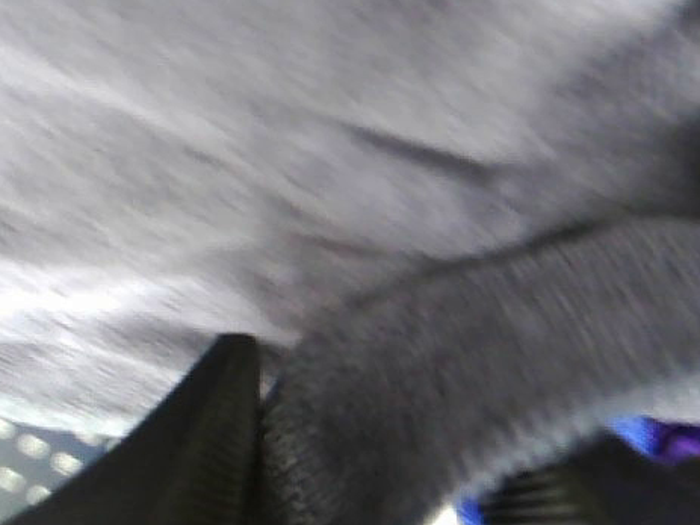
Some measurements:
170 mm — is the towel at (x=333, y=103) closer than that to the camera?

Yes.

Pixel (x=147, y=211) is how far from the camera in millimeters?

103 mm.

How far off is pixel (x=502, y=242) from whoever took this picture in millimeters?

95 mm.

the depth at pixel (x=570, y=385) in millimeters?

86 mm.

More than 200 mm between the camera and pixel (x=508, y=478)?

No.

